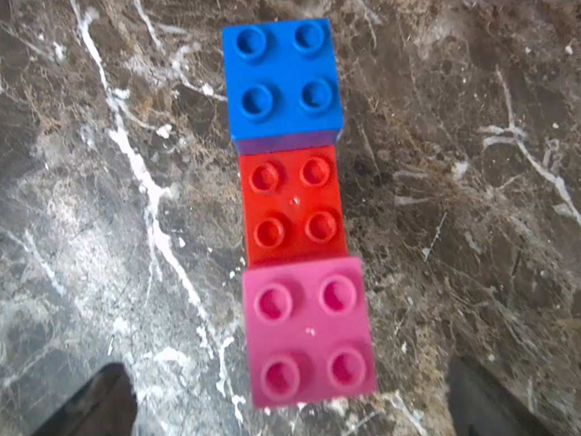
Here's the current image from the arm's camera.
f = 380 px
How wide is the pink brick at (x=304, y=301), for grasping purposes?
3.1 centimeters
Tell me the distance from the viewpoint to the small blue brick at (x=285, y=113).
10.5 centimeters
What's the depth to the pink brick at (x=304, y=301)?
9.8 centimeters
